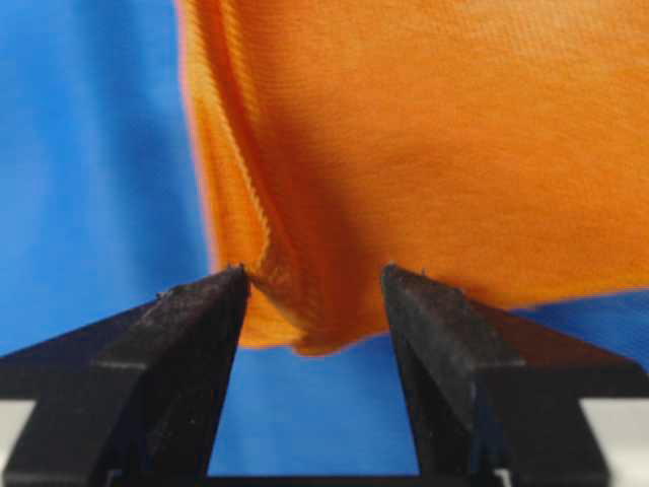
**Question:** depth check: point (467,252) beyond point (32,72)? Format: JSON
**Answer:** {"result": false}

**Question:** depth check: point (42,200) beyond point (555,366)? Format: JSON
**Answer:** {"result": true}

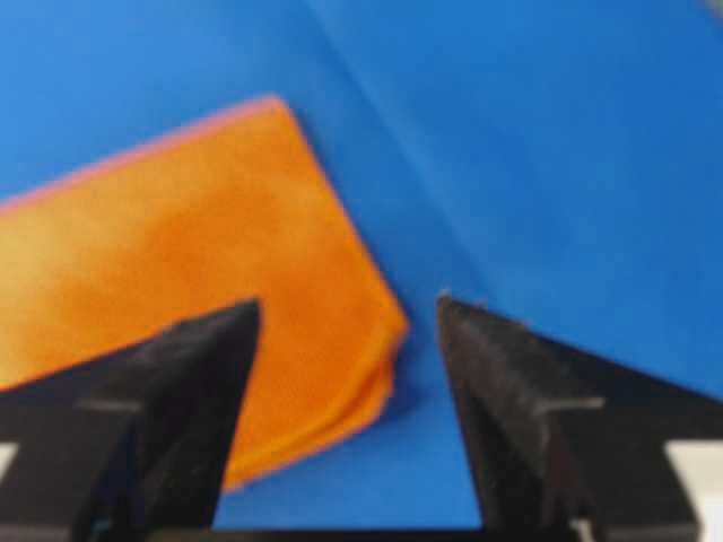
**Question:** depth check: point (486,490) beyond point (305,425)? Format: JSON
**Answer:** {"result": false}

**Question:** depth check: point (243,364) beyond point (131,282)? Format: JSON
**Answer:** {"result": false}

